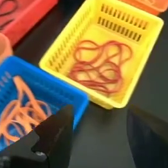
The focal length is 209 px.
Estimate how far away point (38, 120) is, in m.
0.269
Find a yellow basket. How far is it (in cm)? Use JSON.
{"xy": [102, 51], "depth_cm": 32.9}
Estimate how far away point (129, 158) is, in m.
0.264
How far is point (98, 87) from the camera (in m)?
0.302
